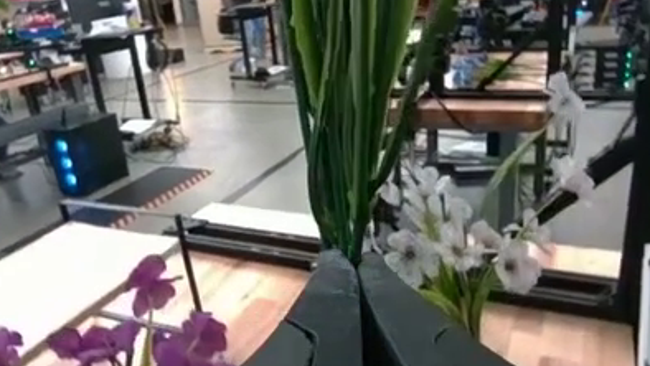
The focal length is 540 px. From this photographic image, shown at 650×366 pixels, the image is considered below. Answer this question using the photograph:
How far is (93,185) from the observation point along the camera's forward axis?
363.6cm

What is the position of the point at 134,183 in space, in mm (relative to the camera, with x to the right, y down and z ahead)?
(-1343, 7, 3706)

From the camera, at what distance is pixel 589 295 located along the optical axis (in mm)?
681

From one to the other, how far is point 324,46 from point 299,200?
3134 mm

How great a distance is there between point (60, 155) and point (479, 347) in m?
3.86

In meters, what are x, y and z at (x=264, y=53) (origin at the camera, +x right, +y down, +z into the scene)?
(-0.689, -1.462, 6.038)

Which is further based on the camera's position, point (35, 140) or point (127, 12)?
point (127, 12)

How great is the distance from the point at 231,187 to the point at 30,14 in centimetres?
239.7

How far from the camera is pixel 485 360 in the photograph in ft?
0.21

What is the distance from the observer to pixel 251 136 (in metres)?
4.52

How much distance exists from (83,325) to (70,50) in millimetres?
3839

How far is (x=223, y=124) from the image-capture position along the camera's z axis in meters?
4.94

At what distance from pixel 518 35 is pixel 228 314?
2512 millimetres

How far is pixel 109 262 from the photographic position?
1.978 feet

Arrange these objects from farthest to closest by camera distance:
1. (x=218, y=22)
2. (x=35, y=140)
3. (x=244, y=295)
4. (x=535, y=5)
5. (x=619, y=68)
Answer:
(x=218, y=22) > (x=35, y=140) > (x=535, y=5) > (x=619, y=68) > (x=244, y=295)

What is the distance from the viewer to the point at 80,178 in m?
3.54

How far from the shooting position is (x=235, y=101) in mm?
5626

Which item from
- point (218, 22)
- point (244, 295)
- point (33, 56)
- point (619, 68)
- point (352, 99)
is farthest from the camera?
point (218, 22)

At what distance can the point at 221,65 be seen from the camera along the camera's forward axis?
635.8 centimetres

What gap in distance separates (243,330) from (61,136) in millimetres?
3197

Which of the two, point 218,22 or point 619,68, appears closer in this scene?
point 619,68

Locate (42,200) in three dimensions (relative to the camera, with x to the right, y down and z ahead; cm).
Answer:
(-193.8, 11.9, 357.2)

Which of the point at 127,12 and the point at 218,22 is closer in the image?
the point at 127,12
